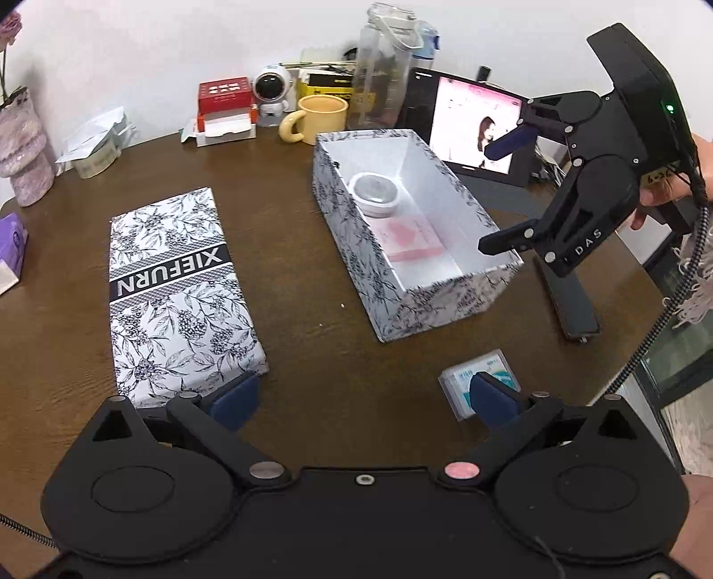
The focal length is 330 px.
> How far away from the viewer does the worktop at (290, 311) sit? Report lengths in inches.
14.6 in.
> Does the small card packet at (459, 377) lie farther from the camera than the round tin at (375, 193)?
No.
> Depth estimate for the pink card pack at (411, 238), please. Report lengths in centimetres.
43.7 cm.
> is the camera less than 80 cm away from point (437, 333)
Yes.
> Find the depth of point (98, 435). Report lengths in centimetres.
6.0 cm.
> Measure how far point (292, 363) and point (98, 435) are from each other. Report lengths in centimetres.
27.8 cm.
